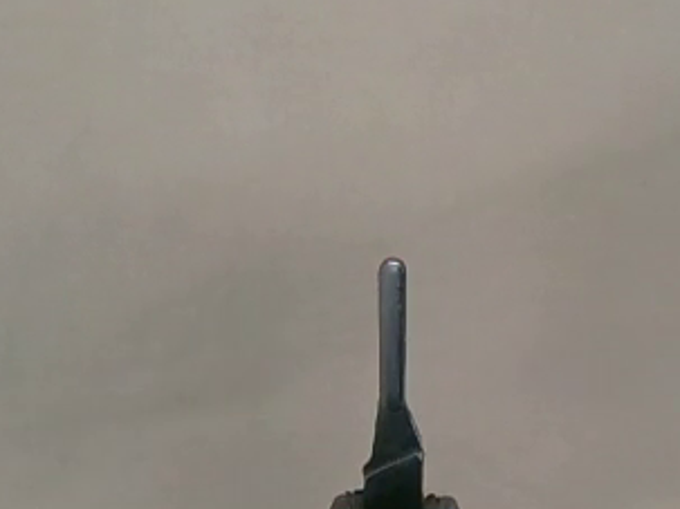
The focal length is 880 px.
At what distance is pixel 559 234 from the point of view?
0.246m

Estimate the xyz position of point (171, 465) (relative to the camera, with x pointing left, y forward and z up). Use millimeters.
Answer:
(46, 242, -58)

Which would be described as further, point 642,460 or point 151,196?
point 642,460

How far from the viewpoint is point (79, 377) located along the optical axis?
0.236m

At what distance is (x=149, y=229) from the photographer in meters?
0.233

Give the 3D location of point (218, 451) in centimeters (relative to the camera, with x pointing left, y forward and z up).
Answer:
(3.3, 24.3, -5.5)

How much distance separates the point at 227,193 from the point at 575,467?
13.0 centimetres

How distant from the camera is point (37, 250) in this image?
0.757 ft

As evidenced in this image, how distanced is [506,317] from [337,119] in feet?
0.235

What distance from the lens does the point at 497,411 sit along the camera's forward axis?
0.823ft

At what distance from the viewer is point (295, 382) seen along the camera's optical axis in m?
0.243

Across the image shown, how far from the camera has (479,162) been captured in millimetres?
241

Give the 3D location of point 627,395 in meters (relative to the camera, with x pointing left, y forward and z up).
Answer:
(-0.087, 0.255, -0.043)

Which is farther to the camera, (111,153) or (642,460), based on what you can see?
(642,460)

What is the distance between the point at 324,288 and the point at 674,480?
127 mm

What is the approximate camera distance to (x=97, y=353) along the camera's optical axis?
0.236 m

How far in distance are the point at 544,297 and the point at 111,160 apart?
0.397 ft

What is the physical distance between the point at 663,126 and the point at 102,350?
16.6 centimetres

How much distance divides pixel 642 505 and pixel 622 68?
13.3cm

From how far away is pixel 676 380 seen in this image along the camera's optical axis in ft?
0.840
